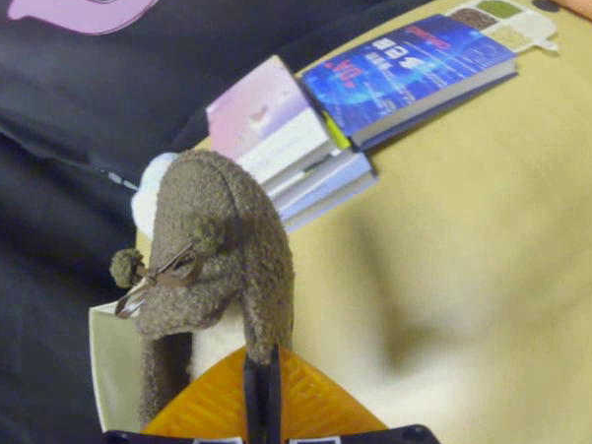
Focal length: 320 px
**Question:** What is the Euclidean distance between the pale panel at (115, 365) and the yellow table at (514, 257)?
Options: 49 cm | 23 cm | 5 cm | 11 cm
**Answer:** 49 cm

**Question:** Is the pale panel at (115, 365) nearer to the camera than the yellow table at (514, 257), or the other way round?
Options: the yellow table | the pale panel
**Answer:** the yellow table

**Question:** What's the camera depth reading for the blue book at (411, 70)?
Options: 18 cm | 67 cm | 127 cm | 35 cm
**Answer:** 35 cm

**Question:** From the camera's point of view, is point (64, 153) or point (465, 246) farther away?
Options: point (64, 153) | point (465, 246)
**Answer:** point (64, 153)

**Question:** Judging by depth only, is point (496, 250) nearer to the viewer than point (287, 86)?
Options: No | Yes
**Answer:** Yes

**Question:** At what distance from the camera does point (458, 295) appear?
Options: 50 cm | 29 cm
**Answer:** 29 cm

**Question:** Please report the distance between the lens and point (359, 291).
Options: 36 cm | 65 cm
**Answer:** 36 cm

**Question:** Kindly provide the distance between point (64, 153) and point (458, 295).
Options: 60 cm | 145 cm | 39 cm | 94 cm
**Answer:** 94 cm

